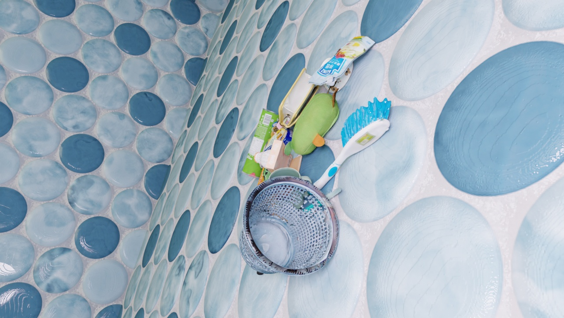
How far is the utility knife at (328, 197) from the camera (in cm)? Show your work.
Opposite edges: (304, 210), (341, 189)
Actual size parallel to the image plane ≈ 11.0 cm
Size in pixels = √((341 − 304)² + (210 − 189)²) = 43 px
Focal length ≈ 400 px
Depth = focal length × actual size / size in pixels = 400 × 11.0 / 43 = 102.3 cm
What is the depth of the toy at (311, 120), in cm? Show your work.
Opposite edges: (330, 94), (298, 154)
Actual size parallel to the image plane ≈ 19.1 cm
Size in pixels = √((330 − 298)² + (154 − 94)²) = 68 px
Depth = focal length × actual size / size in pixels = 400 × 19.1 / 68 = 112.4 cm
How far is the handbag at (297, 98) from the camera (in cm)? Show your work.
Opposite edges: (311, 76), (279, 124)
Actual size parallel to the image plane ≈ 17.6 cm
Size in pixels = √((311 − 279)² + (124 − 76)²) = 58 px
Depth = focal length × actual size / size in pixels = 400 × 17.6 / 58 = 121.4 cm
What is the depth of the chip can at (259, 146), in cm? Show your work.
Opposite edges: (271, 111), (249, 176)
Actual size parallel to the image plane ≈ 23.8 cm
Size in pixels = √((271 − 249)² + (176 − 111)²) = 69 px
Depth = focal length × actual size / size in pixels = 400 × 23.8 / 69 = 138.0 cm
